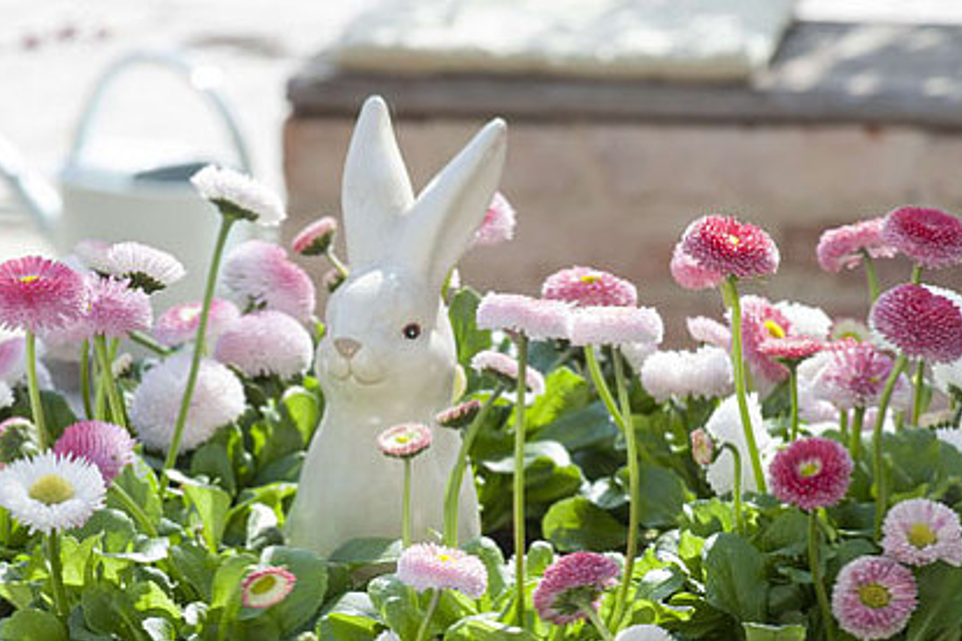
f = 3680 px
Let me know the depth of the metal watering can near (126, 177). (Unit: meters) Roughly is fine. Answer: Approx. 3.1m.
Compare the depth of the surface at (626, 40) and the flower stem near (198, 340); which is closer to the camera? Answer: The flower stem near (198, 340).
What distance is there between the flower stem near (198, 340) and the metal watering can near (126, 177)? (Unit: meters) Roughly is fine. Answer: Approx. 1.8m.
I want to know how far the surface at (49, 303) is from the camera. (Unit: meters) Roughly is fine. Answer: Approx. 1.3m.
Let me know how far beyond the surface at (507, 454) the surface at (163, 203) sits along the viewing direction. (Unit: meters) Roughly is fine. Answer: Approx. 1.6m.
